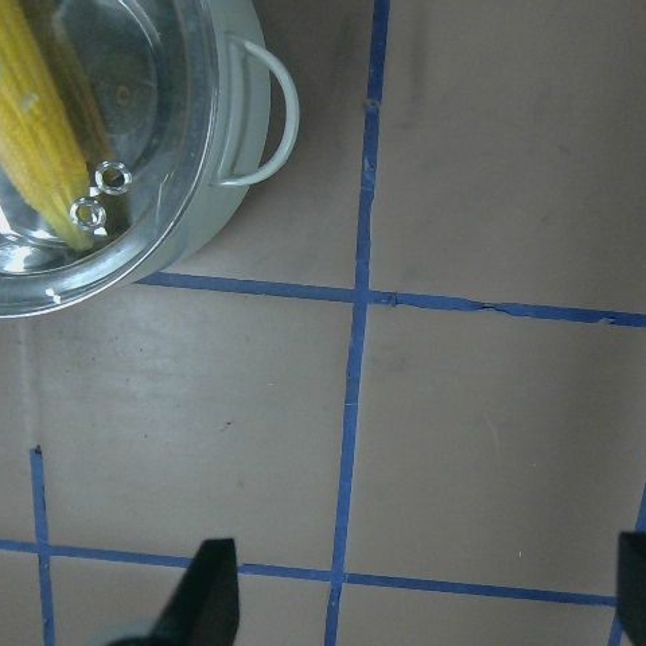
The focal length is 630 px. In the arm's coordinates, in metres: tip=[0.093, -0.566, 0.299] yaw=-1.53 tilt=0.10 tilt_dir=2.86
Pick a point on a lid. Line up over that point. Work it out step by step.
Lid: pixel (80, 101)
Where the gripper would land: (406, 318)
Offset right in the picture ≈ -0.199 m
Offset up in the picture ≈ 0.148 m
Picture right, in the arm's axes = (cos(yaw), sin(yaw)) = (cos(-1.53), sin(-1.53)) = (0.041, -0.999)
Picture up, in the arm's axes = (-sin(yaw), cos(yaw)) = (0.999, 0.041)
Move = offset right × picture right + offset up × picture up = -0.199 × (0.041, -0.999) + 0.148 × (0.999, 0.041) = (0.140, 0.205) m
Target = tip + move = (0.093, -0.566) + (0.140, 0.205) = (0.233, -0.361) m
Distance to move = √(0.140² + 0.205²) = 0.248 m
Lined up before moving (within 0.02 m)? 0.248 ≥ 0.02, so no
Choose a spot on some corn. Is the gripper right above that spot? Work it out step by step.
Corn: pixel (26, 127)
Where the gripper would land: (406, 318)
Offset right in the picture ≈ -0.209 m
Offset up in the picture ≈ 0.130 m
Picture right, in the arm's axes = (cos(yaw), sin(yaw)) = (cos(-1.53), sin(-1.53)) = (0.041, -0.999)
Picture up, in the arm's axes = (-sin(yaw), cos(yaw)) = (0.999, 0.041)
Move = offset right × picture right + offset up × picture up = -0.209 × (0.041, -0.999) + 0.130 × (0.999, 0.041) = (0.121, 0.214) m
Target = tip + move = (0.093, -0.566) + (0.121, 0.214) = (0.214, -0.352) m
Distance to move = √(0.121² + 0.214²) = 0.246 m
Lined up (within 0.02 m)? 0.246 ≥ 0.02, so no
